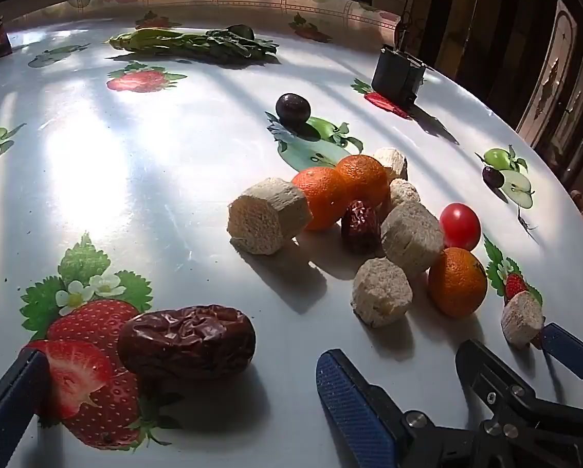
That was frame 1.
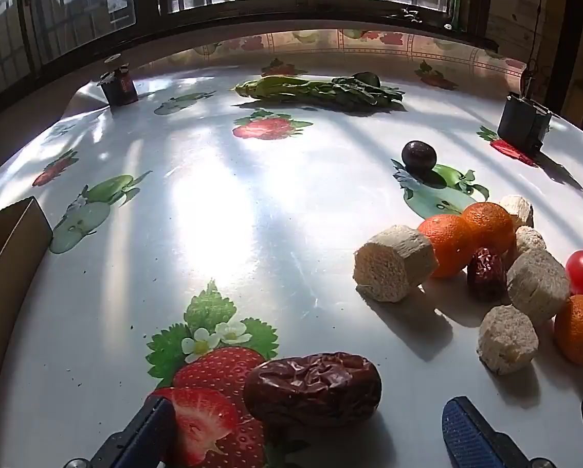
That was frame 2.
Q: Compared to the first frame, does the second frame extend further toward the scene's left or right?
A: Left.
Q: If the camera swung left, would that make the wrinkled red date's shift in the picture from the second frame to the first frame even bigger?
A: No.
